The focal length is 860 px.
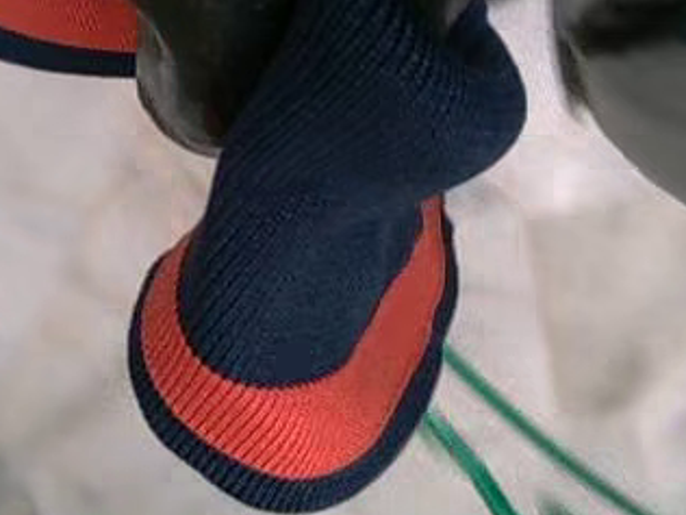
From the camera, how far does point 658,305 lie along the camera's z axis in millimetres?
1084

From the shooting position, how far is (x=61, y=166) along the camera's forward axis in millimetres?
914

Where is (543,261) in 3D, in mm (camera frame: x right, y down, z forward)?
(229, 4, 1037)

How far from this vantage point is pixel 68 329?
102.4cm

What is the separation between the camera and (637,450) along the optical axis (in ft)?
4.012

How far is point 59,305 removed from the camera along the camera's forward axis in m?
1.005

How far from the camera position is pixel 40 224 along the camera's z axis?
3.105 ft

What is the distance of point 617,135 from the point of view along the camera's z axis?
1.427ft

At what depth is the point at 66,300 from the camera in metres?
1.003

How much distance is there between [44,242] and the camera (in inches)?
37.74
